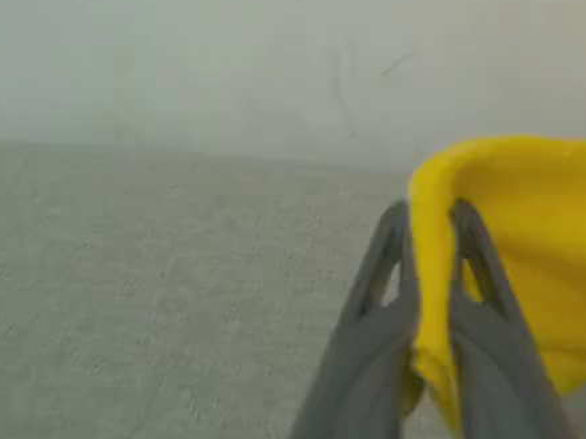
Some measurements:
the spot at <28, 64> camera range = 51 cm
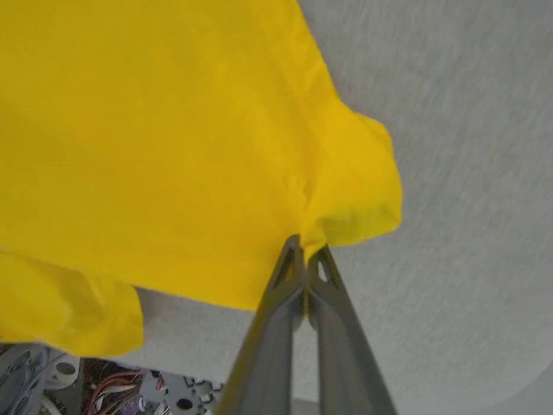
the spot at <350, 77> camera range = 12 cm
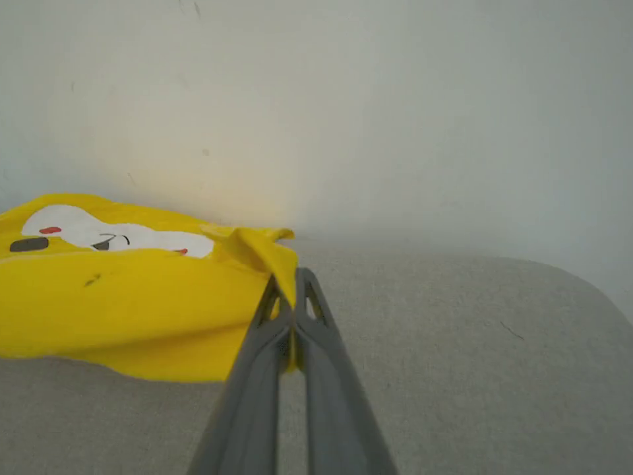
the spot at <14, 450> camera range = 18 cm
